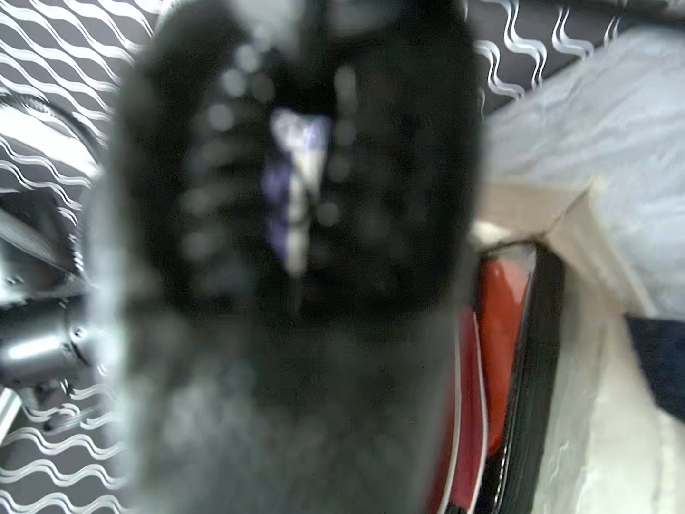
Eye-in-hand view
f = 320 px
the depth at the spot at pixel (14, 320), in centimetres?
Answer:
20.8 cm
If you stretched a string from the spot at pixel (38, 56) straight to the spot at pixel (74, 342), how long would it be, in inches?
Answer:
23.5 in
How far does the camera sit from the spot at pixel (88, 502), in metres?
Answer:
0.561 m
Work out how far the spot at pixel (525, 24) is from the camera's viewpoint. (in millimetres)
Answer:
405 mm
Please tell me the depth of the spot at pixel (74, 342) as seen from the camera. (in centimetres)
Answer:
21.2 cm
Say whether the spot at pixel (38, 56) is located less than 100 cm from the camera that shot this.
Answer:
Yes
